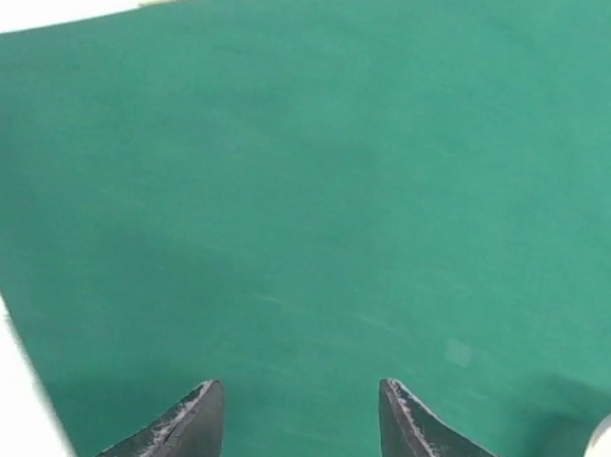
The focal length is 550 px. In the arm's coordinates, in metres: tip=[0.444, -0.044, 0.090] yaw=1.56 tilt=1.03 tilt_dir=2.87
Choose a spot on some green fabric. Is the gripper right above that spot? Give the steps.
Green fabric: pixel (430, 174)
Where the gripper would land: (234, 383)
Error right in the image ≈ 0.094 m
Error up in the image ≈ 0.100 m
Image right, in the arm's axes = (cos(yaw), sin(yaw)) = (cos(1.56), sin(1.56)) = (0.011, 1.000)
Image up, in the arm's axes = (-sin(yaw), cos(yaw)) = (-1.000, 0.011)
Move = error right · image right + error up · image up = 0.094 · (0.011, 1.000) + 0.100 · (-1.000, 0.011) = (-0.099, 0.095) m
Target = tip + move = (0.444, -0.044) + (-0.099, 0.095) = (0.345, 0.051) m
Length of the move = √((-0.099)² + 0.095²) = 0.137 m
Lined up (within 0.02 m)? 0.137 ≥ 0.02, so no
